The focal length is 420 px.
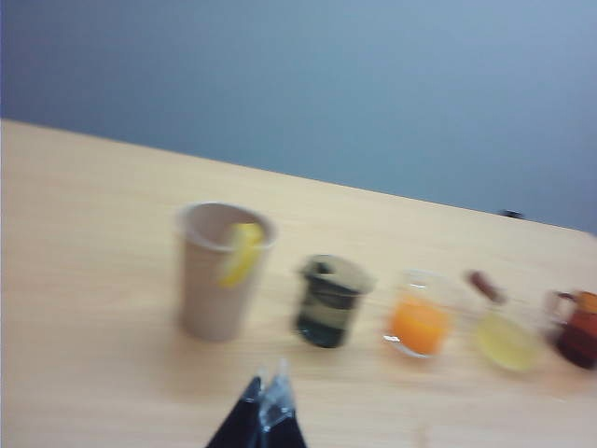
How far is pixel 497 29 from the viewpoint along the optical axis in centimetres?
92.0

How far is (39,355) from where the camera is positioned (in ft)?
0.932

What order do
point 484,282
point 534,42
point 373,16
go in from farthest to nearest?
point 534,42 > point 373,16 > point 484,282

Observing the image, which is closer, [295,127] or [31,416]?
[31,416]

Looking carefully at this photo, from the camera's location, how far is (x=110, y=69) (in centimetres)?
83.6

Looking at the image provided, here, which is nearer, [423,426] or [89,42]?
[423,426]

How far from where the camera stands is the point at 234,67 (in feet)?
2.877

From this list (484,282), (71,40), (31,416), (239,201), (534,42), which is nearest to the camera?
(31,416)

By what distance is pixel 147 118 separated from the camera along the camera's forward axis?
35.14 inches

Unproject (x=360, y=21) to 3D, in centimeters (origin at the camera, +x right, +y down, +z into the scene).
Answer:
(11.2, -41.9, 87.8)

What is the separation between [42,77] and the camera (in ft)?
2.703

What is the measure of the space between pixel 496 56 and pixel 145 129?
0.786m

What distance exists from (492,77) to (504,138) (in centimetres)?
16.0

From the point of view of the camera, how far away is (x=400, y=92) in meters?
0.969

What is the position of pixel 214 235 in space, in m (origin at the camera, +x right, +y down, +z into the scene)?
(-0.076, 0.009, 0.347)

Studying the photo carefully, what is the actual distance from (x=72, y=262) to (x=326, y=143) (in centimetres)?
70.7

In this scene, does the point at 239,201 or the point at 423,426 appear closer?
the point at 423,426

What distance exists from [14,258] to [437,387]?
1.228ft

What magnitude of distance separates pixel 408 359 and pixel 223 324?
0.169 meters

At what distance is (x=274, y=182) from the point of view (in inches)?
27.06

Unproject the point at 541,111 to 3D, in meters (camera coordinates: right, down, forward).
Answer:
(0.568, -0.275, 1.029)

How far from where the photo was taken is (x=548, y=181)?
44.30 inches

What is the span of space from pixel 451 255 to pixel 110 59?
728 millimetres
